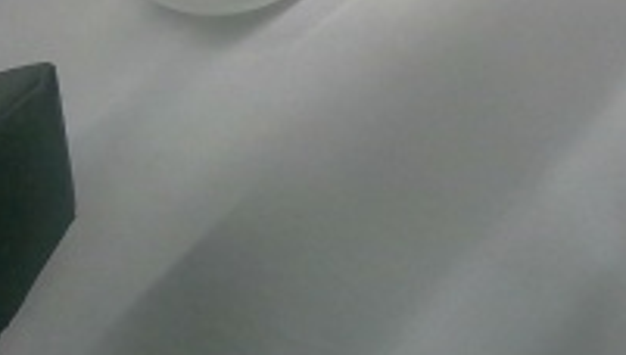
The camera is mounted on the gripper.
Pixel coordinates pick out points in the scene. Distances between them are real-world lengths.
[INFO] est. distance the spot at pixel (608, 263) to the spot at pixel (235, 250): 0.065 m.
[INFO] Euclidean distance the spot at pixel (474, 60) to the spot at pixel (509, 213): 0.033 m.
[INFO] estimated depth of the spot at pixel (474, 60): 0.136 m.
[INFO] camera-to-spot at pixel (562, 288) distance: 0.115 m.
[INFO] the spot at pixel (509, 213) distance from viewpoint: 0.121 m.
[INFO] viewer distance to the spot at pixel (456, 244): 0.120 m.
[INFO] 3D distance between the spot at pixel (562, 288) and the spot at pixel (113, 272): 0.077 m.
